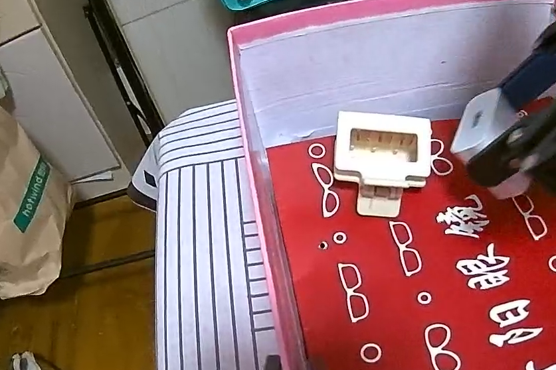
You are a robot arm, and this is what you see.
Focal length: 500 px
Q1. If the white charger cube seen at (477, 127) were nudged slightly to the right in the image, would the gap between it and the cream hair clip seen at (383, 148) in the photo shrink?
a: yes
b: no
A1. b

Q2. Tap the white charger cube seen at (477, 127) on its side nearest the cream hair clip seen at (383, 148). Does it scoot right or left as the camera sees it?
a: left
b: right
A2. b

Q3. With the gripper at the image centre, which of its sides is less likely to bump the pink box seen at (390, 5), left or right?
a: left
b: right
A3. a

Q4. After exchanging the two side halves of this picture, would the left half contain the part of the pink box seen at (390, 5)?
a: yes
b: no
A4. a

